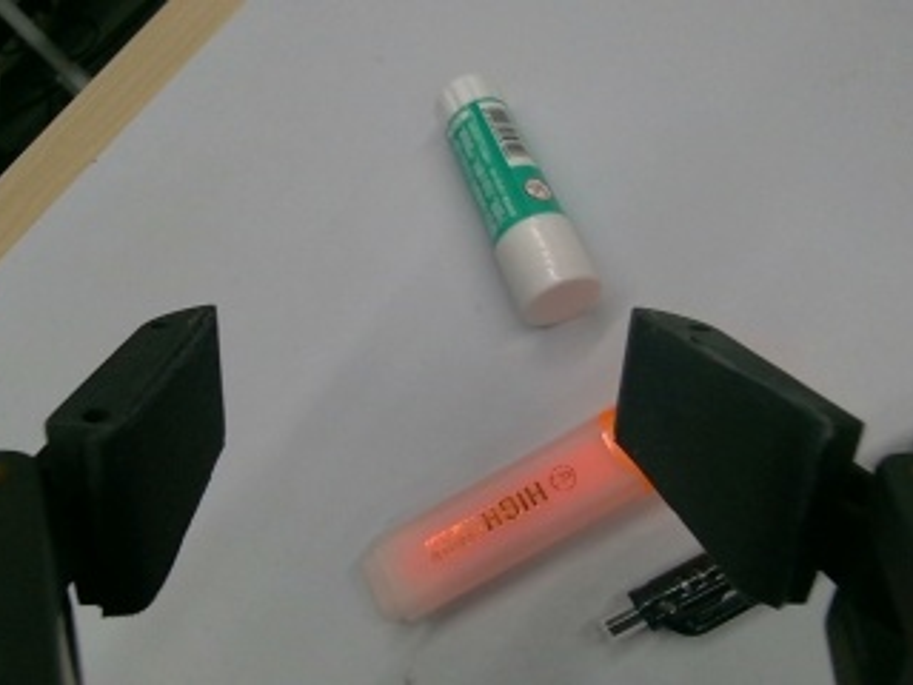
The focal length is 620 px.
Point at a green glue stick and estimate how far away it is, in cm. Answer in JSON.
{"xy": [543, 261], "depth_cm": 18.8}
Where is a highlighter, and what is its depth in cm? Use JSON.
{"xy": [543, 498], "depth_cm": 17.1}
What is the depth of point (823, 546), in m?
0.073
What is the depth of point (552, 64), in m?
0.247
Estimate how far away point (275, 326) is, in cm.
24.1
